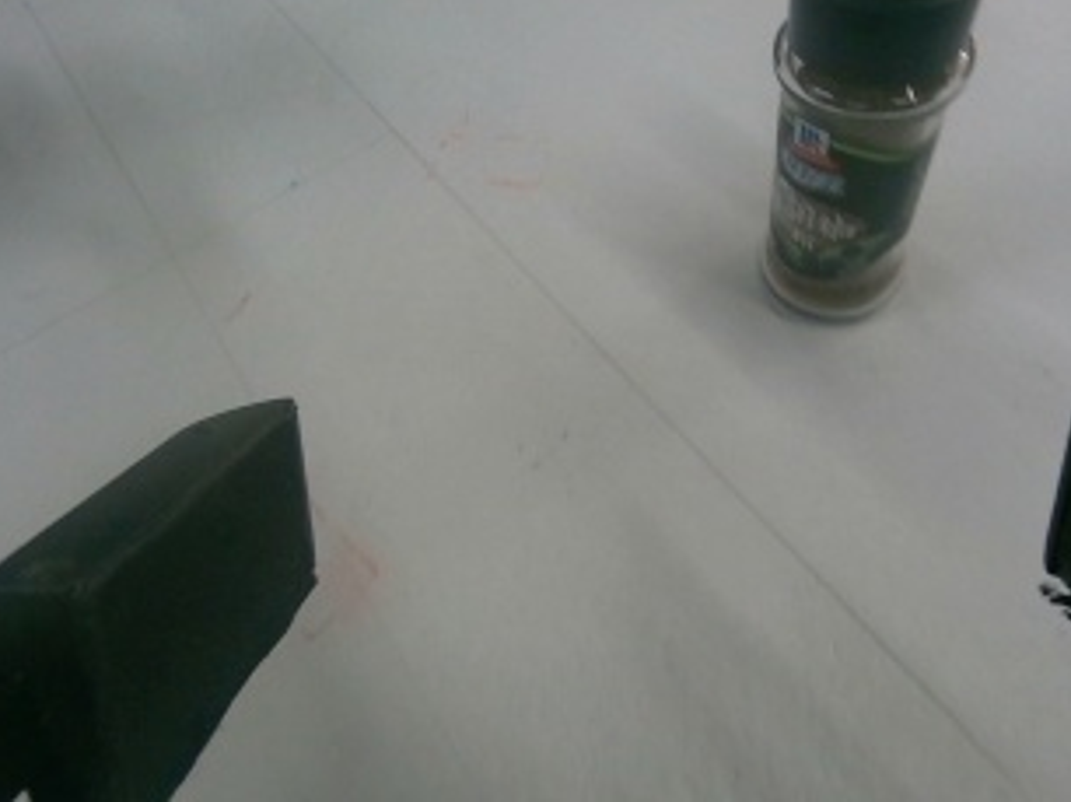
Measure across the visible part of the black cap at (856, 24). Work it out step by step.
Actual span ≈ 3.5 cm
Opposite edges: (789, 24), (967, 24)
Span in the image = 967 − 789 = 178 px
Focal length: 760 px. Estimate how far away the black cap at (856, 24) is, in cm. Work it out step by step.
Distance from the camera = focal length × actual span / span in the image = 760 × 3.5 / 178 = 14.9 cm
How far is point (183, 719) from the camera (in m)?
0.065
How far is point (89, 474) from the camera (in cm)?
22.4
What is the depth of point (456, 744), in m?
0.175
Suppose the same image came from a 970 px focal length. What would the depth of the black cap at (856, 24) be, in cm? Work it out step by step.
Distance from the camera = focal length × actual span / span in the image = 970 × 3.5 / 178 = 19.1 cm
